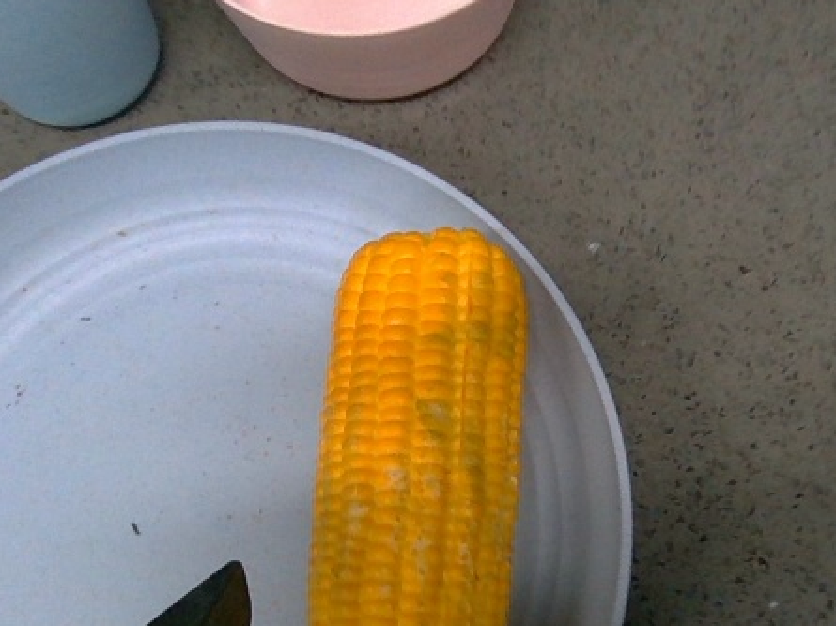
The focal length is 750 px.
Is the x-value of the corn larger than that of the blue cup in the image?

yes

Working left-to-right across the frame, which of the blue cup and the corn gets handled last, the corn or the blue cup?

the corn

